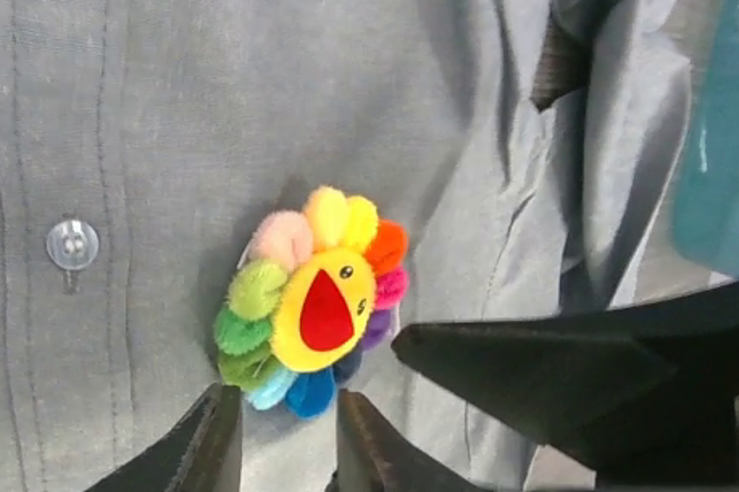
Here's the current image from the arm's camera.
(1) If the image were flipped so that left becomes right, which side of the rainbow flower brooch would the white button at (71,242) be on, right or left?
Solution: Right.
(2) From the viewpoint of someone standing in front of the camera but facing toward the lens, on which side, left or right, does the white button at (71,242) sit relative to the rainbow flower brooch?
Solution: Right.
